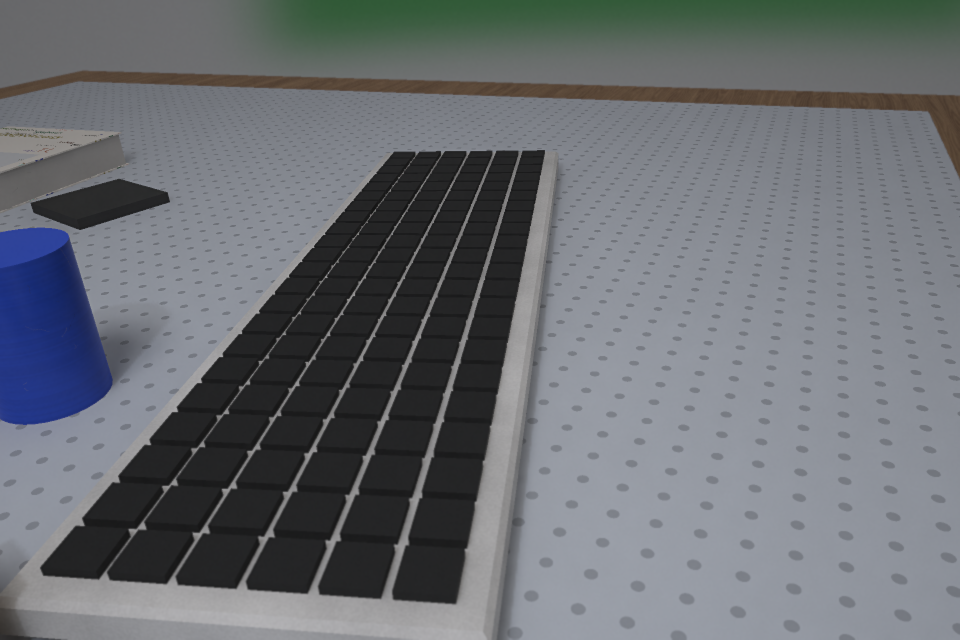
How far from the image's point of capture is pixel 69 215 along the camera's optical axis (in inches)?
19.60

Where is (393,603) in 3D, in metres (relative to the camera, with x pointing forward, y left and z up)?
(0.190, 0.021, -0.070)

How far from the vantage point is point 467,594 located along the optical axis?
192mm

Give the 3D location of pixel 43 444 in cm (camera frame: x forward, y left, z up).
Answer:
(28.2, 16.0, -4.6)

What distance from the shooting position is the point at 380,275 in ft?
1.20

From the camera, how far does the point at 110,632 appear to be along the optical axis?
0.20 m

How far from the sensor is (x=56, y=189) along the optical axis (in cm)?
57.4

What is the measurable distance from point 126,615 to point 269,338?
13.7 centimetres

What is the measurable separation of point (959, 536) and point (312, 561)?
0.18 meters

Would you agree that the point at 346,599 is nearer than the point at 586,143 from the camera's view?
Yes

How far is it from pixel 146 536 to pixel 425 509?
0.252 feet

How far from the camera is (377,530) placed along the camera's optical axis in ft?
0.69

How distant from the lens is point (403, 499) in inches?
8.68

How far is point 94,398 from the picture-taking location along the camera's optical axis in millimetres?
305

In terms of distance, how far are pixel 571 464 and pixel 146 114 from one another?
729 millimetres

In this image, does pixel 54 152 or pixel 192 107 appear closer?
pixel 54 152

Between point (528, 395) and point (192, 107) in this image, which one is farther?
point (192, 107)
